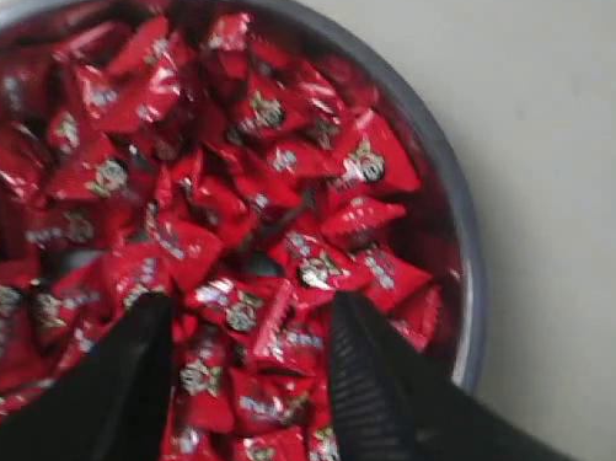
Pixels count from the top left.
aim check on the red candies at 110,176, tolerance 3 centimetres
Return a boolean.
=> false
What's the depth to the red candies at 110,176? Reply in plain English.
=> Looks like 22.7 centimetres.
What's the sideways correction so the jaws line up with the steel bowl at 443,167? Reply in plain English.
=> 6.8 centimetres right to line up with the steel bowl at 443,167.
